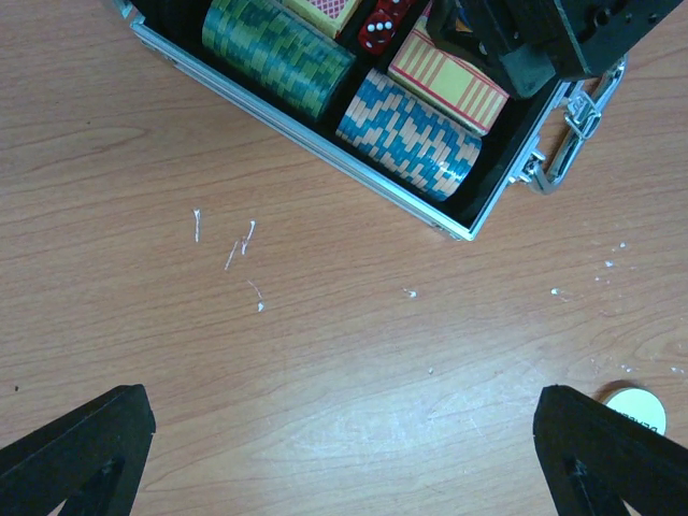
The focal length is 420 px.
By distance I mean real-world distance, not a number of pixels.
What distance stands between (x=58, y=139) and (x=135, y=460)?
0.699ft

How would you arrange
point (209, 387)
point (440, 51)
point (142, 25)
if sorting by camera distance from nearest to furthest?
point (142, 25), point (440, 51), point (209, 387)

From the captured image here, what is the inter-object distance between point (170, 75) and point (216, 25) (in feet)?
0.175

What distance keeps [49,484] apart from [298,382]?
19.4cm

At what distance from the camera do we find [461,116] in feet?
0.752

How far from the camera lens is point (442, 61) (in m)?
0.226

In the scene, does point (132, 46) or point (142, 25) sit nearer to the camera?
point (142, 25)

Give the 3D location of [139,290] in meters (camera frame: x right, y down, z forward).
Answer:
(-0.115, 0.017, 0.240)

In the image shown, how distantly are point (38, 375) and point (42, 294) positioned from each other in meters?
0.047

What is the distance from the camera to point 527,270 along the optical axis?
0.871ft

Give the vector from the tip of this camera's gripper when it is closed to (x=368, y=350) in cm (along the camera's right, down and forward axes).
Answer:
(1.7, 2.1, 16.2)

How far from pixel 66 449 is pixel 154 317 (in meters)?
0.185

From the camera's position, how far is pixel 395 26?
229 millimetres

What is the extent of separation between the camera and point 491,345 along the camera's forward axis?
265 millimetres

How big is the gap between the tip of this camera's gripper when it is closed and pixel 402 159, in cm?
14.9

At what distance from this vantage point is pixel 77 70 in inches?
9.10

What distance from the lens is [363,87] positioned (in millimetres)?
203

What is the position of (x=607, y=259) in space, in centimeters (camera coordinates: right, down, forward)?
(17.5, -0.1, 27.1)

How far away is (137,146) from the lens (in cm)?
23.6

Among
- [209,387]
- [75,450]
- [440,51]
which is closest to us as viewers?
[75,450]

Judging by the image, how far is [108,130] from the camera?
234mm

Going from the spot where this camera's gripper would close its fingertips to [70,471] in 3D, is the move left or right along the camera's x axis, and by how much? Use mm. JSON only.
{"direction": "left", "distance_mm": 45}

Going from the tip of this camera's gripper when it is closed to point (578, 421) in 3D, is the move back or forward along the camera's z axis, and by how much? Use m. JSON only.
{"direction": "back", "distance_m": 0.018}

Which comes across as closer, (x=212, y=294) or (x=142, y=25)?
(x=142, y=25)

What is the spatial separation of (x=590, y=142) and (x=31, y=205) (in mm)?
337

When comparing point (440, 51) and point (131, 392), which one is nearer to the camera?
point (131, 392)

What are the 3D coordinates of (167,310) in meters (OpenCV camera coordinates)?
(-0.100, 0.029, 0.243)
